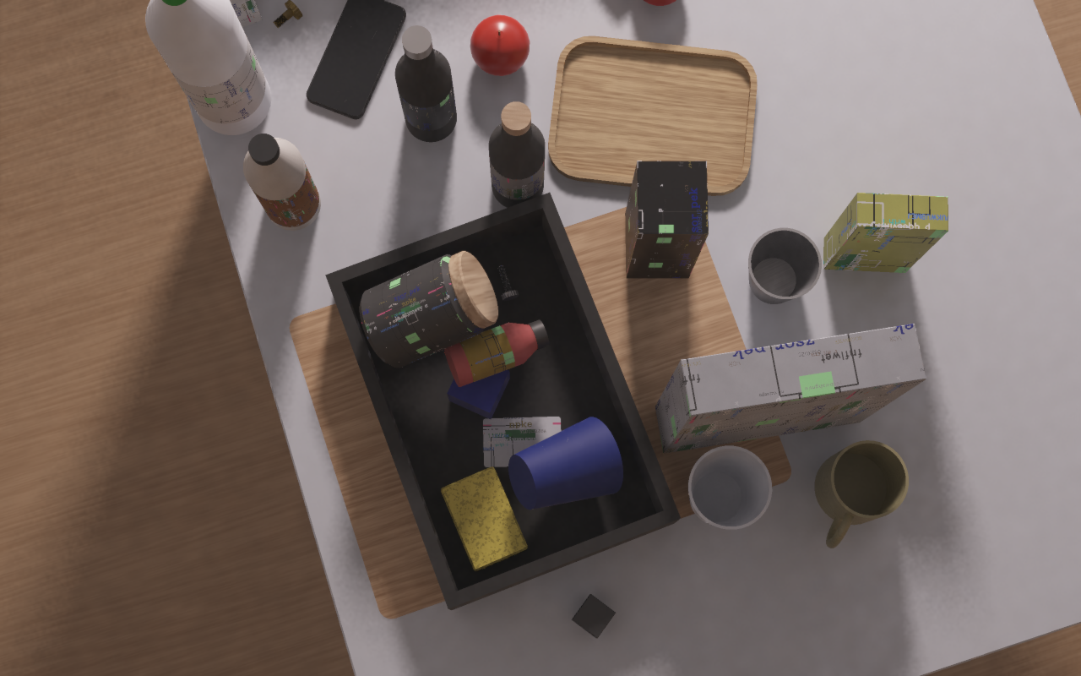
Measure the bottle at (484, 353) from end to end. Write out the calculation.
Physical span ~ 11.1 cm
Edges: (449, 367), (546, 331)
Span in pixels = sqrt((546 - 449)**2 + (367 - 331)**2) = 103 px
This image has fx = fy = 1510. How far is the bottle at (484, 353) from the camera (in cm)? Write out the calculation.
Distance from the camera = focal length * physical span / span in pixels = 1510 * 11.1 / 103 = 162.7 cm
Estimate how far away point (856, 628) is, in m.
1.63
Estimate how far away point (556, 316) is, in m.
1.70
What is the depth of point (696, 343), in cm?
169.2
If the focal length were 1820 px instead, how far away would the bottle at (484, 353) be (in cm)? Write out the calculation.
Distance from the camera = focal length * physical span / span in pixels = 1820 * 11.1 / 103 = 196.1 cm
